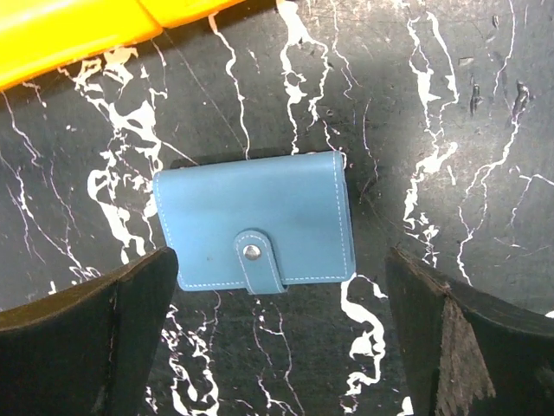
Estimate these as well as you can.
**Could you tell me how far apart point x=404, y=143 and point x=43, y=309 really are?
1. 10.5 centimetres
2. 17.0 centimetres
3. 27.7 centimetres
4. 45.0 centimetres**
2.

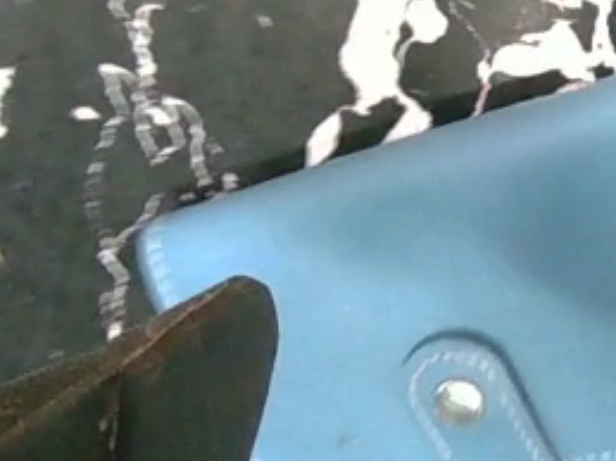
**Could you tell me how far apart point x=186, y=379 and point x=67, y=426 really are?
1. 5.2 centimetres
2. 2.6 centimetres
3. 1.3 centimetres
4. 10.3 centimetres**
2.

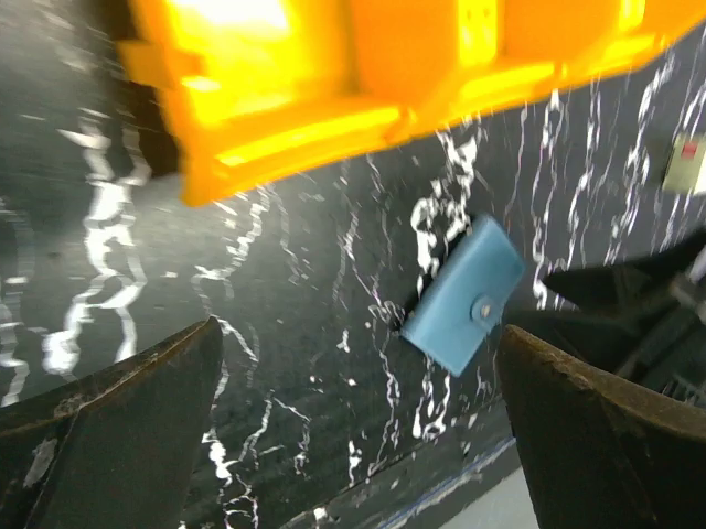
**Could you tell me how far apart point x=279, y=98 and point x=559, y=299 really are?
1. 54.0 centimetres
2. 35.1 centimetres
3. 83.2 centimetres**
2.

